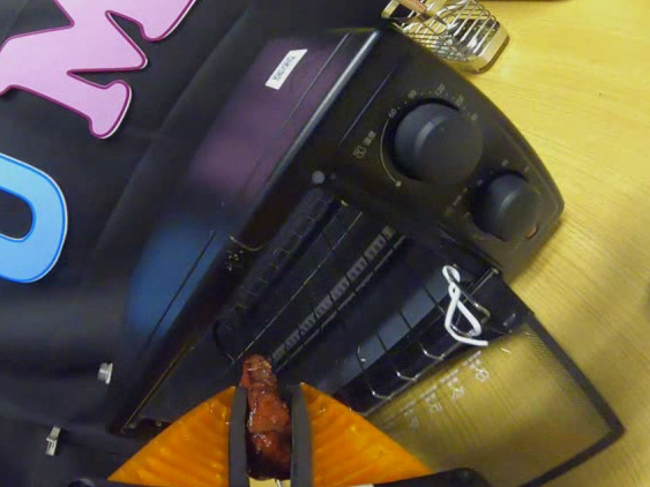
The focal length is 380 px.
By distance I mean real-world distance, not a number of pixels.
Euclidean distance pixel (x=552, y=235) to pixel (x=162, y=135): 61.4 cm
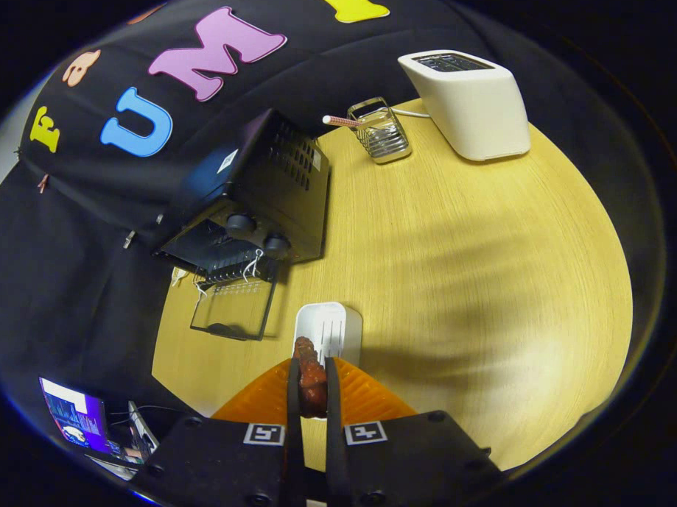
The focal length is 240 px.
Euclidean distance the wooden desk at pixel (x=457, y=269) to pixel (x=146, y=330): 133.9 cm
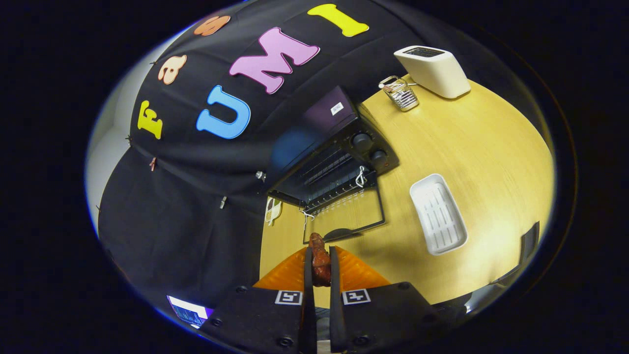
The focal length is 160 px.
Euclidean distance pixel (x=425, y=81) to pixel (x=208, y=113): 100.3 cm
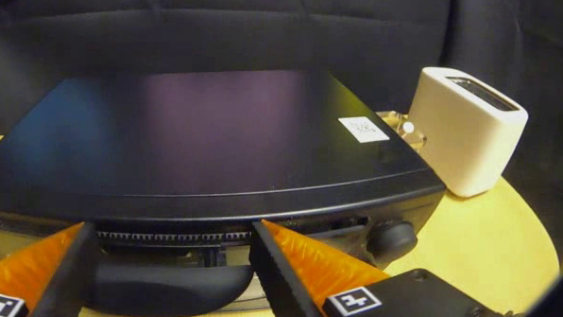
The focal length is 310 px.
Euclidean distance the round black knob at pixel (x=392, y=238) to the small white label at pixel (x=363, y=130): 9.3 cm
